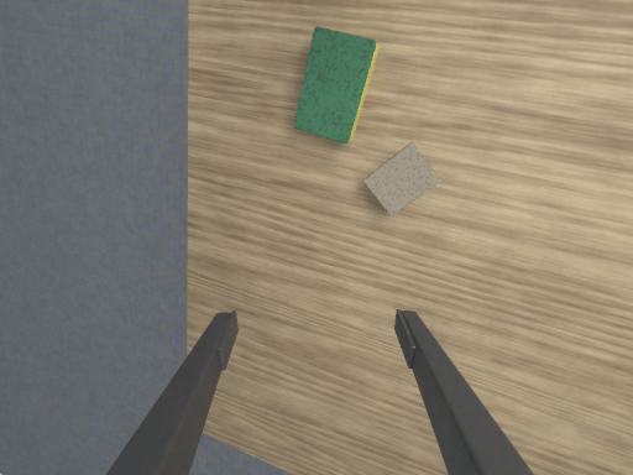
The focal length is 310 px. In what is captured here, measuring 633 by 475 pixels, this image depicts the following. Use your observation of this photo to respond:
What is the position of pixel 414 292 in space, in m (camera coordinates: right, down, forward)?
(0.132, 0.074, 0.420)

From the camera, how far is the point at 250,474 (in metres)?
2.16

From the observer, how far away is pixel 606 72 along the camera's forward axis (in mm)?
291

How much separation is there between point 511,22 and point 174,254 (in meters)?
1.72

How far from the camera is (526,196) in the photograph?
1.128ft

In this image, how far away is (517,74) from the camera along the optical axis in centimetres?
31.1

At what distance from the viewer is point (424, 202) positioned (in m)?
0.38

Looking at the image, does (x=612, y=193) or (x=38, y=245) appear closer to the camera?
(x=612, y=193)

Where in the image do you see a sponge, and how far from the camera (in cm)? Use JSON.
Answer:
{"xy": [335, 84], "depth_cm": 33.8}

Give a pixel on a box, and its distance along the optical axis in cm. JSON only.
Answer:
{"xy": [402, 179], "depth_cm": 35.5}

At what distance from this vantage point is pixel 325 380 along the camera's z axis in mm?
518

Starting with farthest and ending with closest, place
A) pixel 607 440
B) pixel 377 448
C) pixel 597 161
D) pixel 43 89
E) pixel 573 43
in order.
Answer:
pixel 43 89 > pixel 377 448 > pixel 607 440 > pixel 597 161 > pixel 573 43

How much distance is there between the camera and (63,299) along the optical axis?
214.0 centimetres

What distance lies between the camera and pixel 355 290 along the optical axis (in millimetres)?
446

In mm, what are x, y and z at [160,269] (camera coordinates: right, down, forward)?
(-887, 179, 1770)

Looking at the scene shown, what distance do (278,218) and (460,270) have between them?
0.820 feet

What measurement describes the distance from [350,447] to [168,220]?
144.2 cm

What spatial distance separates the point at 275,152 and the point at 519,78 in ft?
0.92

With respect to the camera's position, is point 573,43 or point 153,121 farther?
point 153,121
